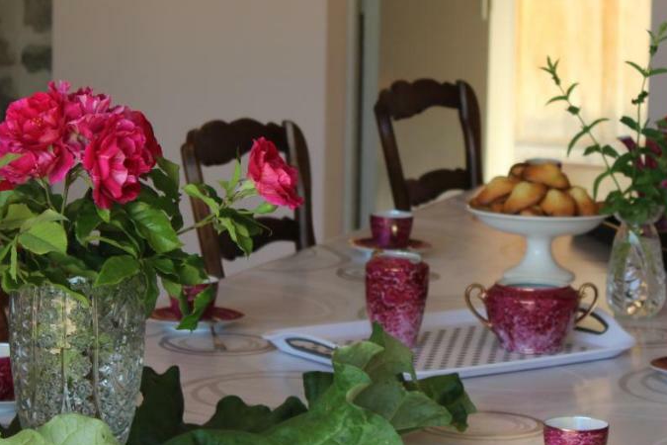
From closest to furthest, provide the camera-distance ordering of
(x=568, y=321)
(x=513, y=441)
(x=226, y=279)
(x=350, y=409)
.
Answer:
1. (x=350, y=409)
2. (x=513, y=441)
3. (x=568, y=321)
4. (x=226, y=279)

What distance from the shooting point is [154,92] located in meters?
4.86

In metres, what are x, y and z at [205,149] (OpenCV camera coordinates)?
(-0.23, -0.13, 2.93)

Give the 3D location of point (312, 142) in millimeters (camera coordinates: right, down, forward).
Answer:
(-59, -225, 4693)

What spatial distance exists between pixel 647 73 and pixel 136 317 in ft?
3.08

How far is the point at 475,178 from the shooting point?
3.64m

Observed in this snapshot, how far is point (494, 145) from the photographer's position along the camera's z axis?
627cm

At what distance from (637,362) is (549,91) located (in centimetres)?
562

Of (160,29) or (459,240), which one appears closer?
(459,240)

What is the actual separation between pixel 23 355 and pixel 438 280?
113 centimetres

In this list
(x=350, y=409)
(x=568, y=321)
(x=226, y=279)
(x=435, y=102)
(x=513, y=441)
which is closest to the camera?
(x=350, y=409)

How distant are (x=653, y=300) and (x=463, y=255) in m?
0.54

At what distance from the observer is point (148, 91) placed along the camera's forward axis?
4.86 meters

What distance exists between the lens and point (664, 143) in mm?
2289

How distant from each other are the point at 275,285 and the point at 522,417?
771 millimetres

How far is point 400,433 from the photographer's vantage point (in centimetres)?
156

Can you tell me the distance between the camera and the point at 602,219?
2254 mm

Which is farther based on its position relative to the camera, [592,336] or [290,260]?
[290,260]

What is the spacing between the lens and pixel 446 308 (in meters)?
2.28

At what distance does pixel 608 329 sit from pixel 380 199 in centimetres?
331

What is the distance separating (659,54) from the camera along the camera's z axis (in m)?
4.81

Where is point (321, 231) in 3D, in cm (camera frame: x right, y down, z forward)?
(-3, 3, 472)

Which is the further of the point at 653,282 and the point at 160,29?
the point at 160,29
